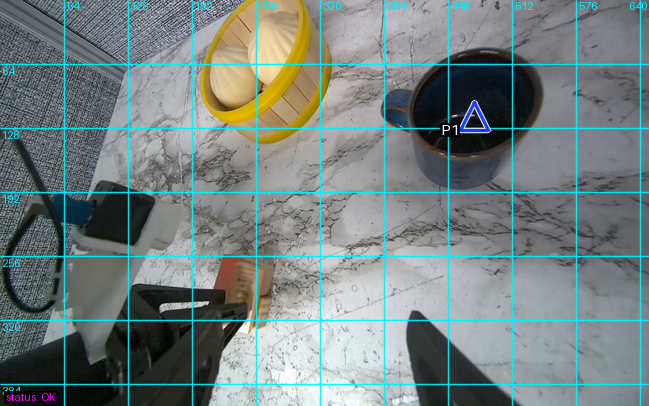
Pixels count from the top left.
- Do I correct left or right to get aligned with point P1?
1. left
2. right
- 2. right
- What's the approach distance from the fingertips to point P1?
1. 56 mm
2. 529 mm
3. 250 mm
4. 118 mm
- 4. 118 mm
